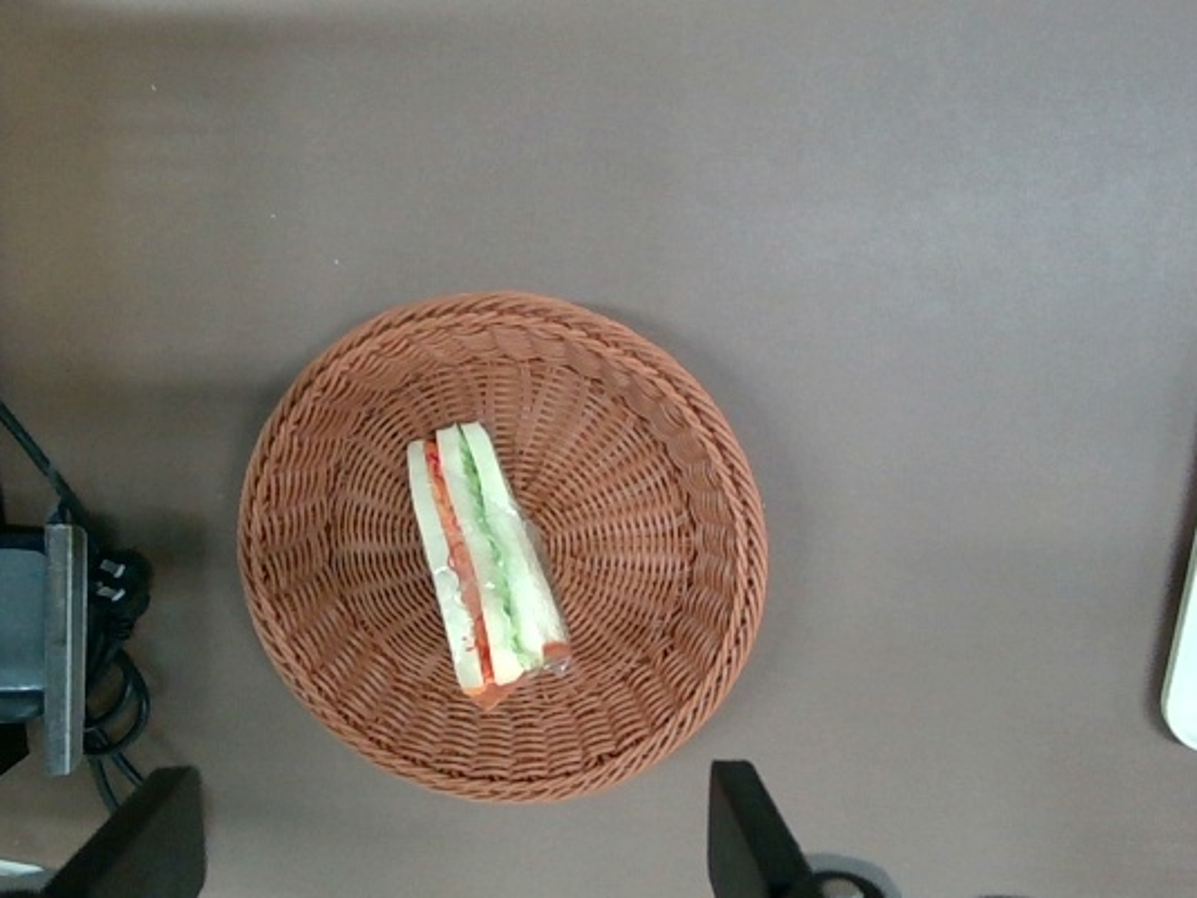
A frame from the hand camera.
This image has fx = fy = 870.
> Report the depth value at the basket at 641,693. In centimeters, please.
I'd say 51.9 cm.
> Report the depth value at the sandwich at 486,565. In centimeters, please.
I'd say 43.6 cm.
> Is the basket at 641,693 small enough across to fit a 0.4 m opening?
yes
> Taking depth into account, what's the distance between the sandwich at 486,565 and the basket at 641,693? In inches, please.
Best guess: 5.7 in.
